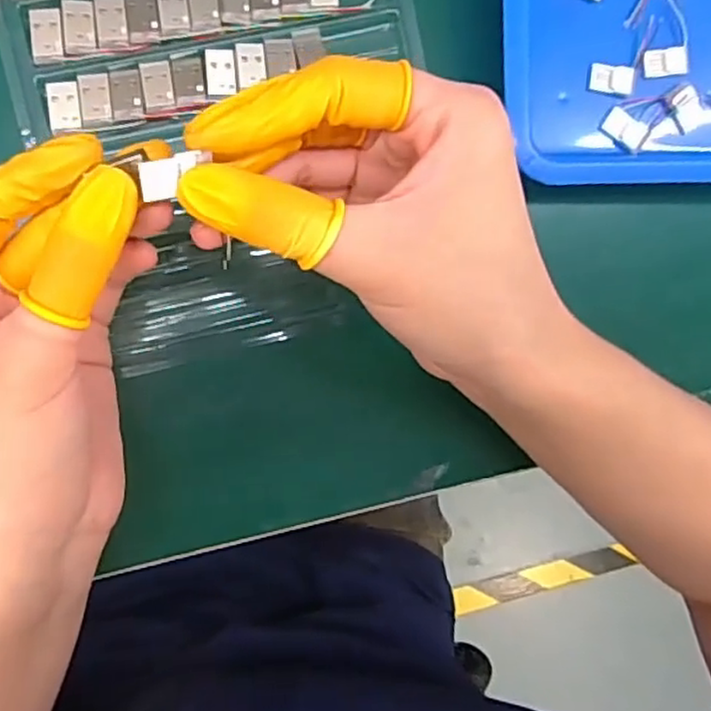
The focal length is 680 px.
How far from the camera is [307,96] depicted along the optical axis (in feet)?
0.581

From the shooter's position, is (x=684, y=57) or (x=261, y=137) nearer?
(x=261, y=137)

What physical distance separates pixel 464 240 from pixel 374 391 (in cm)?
11.7

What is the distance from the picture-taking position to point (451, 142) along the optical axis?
0.187 m

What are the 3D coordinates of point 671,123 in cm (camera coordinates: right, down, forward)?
(13.6, -10.3, 31.2)

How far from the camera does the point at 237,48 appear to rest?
258 mm

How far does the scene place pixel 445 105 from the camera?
18.5 cm

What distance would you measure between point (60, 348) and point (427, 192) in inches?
4.26

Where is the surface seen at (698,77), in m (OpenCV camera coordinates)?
(0.149, -0.124, 0.314)

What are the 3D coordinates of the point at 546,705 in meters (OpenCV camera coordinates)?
(0.295, 0.559, 1.199)

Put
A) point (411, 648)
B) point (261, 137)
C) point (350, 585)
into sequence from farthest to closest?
1. point (350, 585)
2. point (411, 648)
3. point (261, 137)

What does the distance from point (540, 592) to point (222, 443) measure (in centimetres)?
102.8

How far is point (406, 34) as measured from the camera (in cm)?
27.9

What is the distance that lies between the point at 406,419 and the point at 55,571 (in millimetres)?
154

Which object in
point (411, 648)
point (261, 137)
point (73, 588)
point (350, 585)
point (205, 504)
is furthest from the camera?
point (350, 585)

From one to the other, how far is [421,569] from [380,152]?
14.16 inches

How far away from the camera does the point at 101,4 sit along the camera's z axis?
243 mm

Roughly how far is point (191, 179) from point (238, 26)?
0.399ft

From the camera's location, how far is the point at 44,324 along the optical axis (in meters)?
0.172

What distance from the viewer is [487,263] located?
0.632ft

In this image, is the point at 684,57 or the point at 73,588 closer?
the point at 73,588

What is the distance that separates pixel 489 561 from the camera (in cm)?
113.0

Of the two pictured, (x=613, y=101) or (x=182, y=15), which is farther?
(x=613, y=101)
